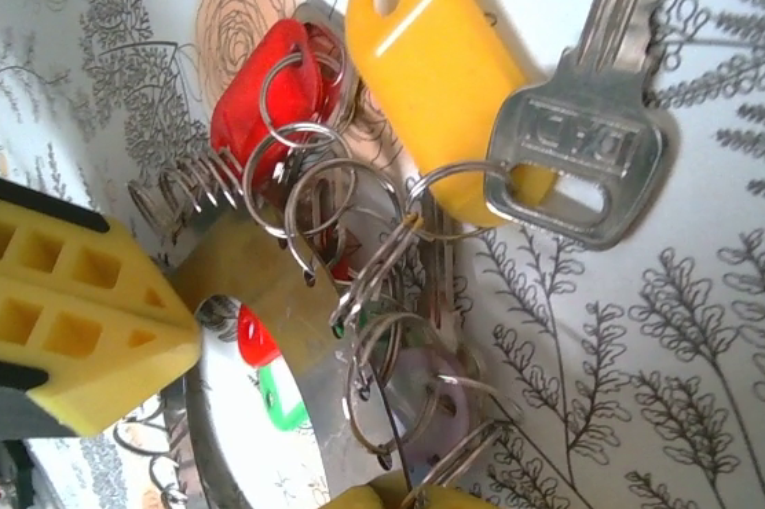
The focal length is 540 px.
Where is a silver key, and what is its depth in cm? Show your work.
Position in the image: (582, 124)
Opposite edges: (506, 99), (651, 118)
Size in the image = √((651 - 506)² + (118 - 99)²) = 146 px
True size ≈ 2.0 cm
Distance = focal length · true size / size in the image = 540 · 2.0 / 146 = 7.4 cm
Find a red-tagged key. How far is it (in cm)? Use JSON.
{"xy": [259, 351], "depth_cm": 12.7}
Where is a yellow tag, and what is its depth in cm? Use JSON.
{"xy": [439, 73], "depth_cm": 8.4}
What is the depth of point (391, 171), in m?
0.102
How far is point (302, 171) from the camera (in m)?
0.116
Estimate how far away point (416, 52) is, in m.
0.086
